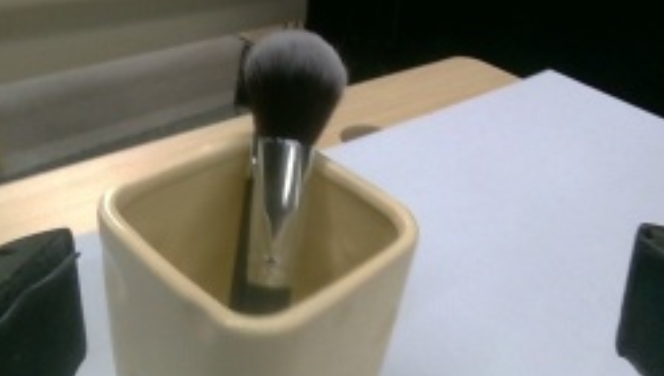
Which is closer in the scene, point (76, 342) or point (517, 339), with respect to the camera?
point (76, 342)

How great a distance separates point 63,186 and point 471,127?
1.048 ft

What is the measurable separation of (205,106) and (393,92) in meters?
1.382

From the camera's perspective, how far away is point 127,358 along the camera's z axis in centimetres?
18.7

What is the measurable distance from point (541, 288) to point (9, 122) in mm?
1449

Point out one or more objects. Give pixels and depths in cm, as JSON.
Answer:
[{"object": "holder", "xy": [254, 334], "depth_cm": 14.1}]

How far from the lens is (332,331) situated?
16.1 centimetres

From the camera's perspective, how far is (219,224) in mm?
224

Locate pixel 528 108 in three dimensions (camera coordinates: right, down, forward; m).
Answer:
(0.174, -0.070, 0.537)

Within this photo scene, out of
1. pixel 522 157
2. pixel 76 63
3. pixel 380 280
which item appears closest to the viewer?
pixel 380 280

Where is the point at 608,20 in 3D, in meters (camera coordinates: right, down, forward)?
(0.472, -0.287, 1.041)

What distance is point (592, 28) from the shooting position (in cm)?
106.9

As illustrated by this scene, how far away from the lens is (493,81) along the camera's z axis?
0.628 m

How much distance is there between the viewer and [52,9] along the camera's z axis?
4.266 feet

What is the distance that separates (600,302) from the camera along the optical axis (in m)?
0.335

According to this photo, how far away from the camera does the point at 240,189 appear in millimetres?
222

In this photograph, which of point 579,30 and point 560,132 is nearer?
point 560,132

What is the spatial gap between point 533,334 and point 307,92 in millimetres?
191
